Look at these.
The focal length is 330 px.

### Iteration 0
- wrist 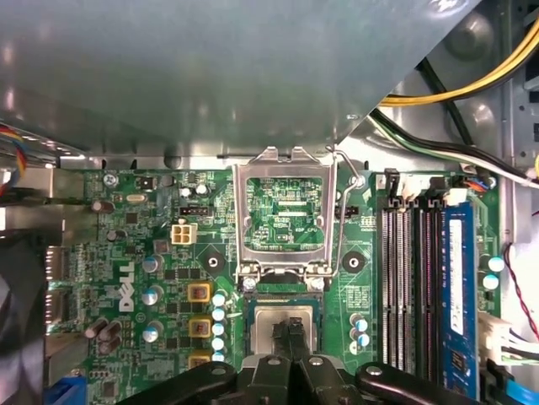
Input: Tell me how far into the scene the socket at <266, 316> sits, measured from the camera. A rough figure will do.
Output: That's 172 millimetres.
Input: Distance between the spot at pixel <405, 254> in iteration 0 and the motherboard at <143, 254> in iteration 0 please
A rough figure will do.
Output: I get 140 millimetres.

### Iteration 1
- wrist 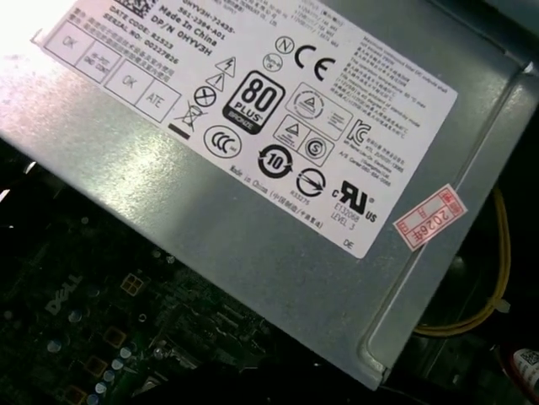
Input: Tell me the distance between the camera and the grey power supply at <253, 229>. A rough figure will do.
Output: 65 millimetres, roughly.
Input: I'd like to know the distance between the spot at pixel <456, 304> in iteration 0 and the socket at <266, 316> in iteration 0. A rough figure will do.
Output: Approximately 92 millimetres.
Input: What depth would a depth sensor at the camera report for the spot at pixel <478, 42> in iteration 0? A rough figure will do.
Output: Looks like 196 millimetres.
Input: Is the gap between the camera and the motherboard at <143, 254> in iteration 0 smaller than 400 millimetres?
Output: yes
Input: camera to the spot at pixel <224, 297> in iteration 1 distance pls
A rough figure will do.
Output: That's 202 millimetres.
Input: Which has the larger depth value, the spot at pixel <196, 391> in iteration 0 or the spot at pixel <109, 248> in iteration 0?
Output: The spot at pixel <109, 248> in iteration 0 is further away.
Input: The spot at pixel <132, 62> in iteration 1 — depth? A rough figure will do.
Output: I'd estimate 67 millimetres.
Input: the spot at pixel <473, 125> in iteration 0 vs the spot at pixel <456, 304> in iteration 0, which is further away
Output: It would be the spot at pixel <473, 125> in iteration 0.
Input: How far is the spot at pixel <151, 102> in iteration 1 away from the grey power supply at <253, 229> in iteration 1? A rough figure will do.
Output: Somewhere around 33 millimetres.
